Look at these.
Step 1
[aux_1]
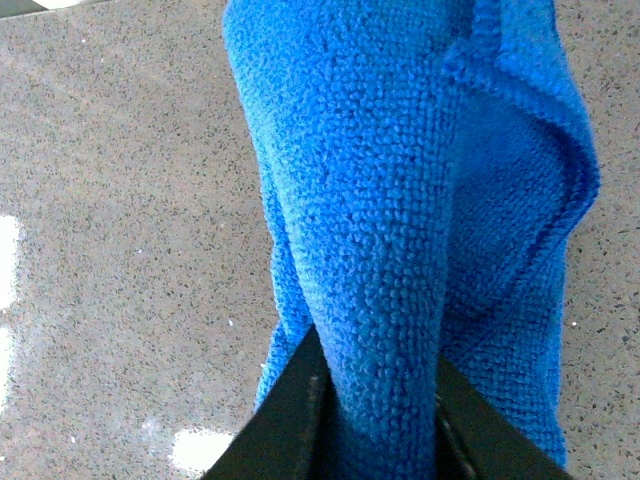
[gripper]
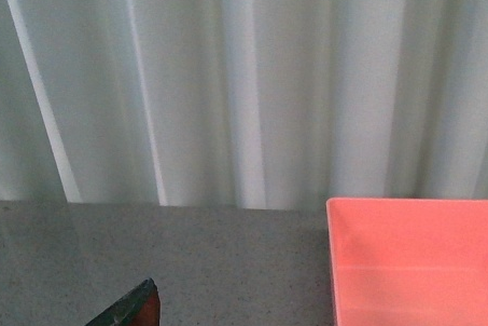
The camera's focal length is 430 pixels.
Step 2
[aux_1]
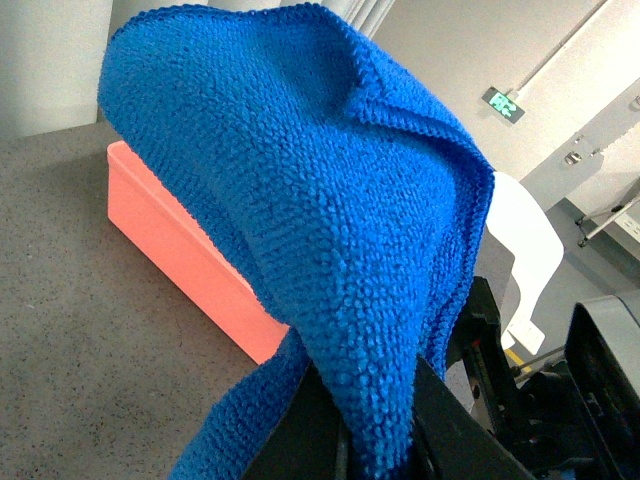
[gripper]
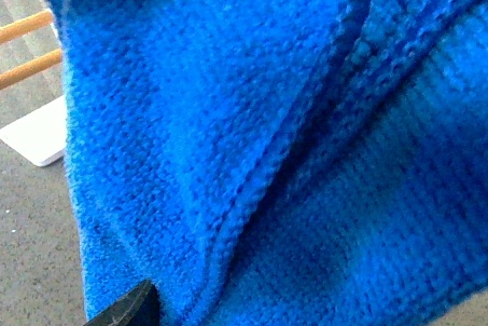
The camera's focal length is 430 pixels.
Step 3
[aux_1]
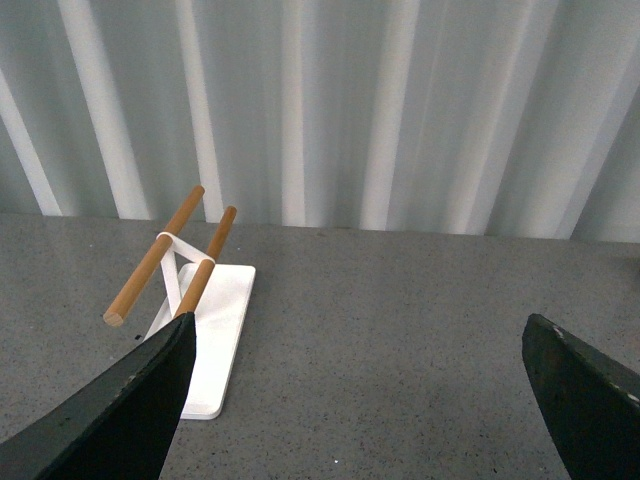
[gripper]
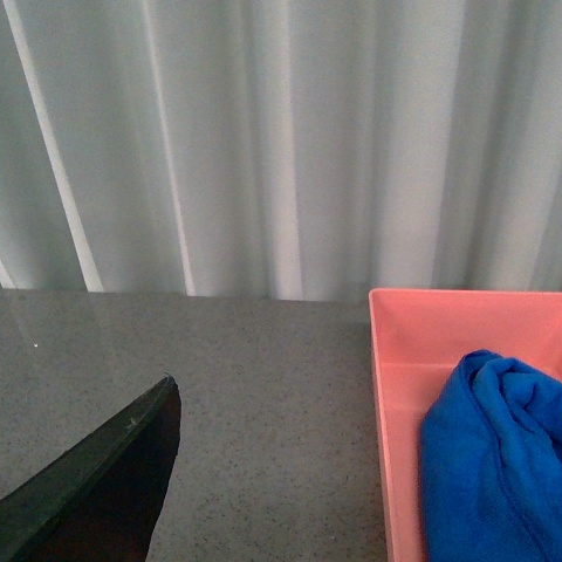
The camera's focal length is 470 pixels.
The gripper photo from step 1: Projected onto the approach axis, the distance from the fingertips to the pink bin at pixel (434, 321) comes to 27.7 centimetres.
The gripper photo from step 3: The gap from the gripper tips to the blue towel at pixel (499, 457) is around 31.7 centimetres.
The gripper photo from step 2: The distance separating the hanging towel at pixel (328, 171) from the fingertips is 3.9 centimetres.
